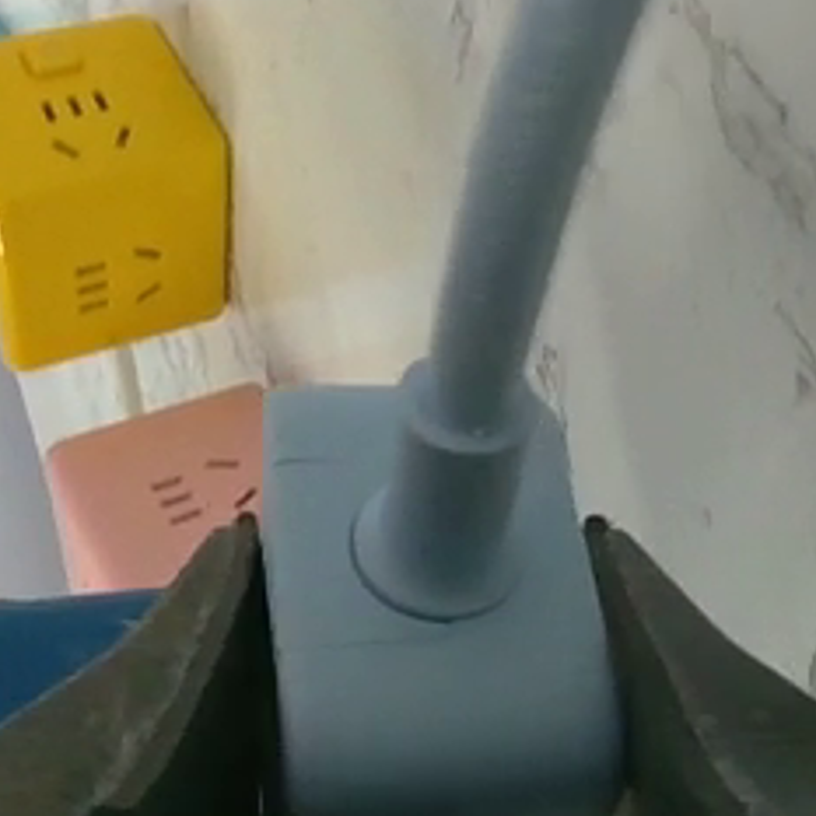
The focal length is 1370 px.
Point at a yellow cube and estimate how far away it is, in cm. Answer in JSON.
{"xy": [82, 145], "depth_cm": 31.9}
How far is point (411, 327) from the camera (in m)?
0.261
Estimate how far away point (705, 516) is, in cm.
18.7
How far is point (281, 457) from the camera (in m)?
0.120
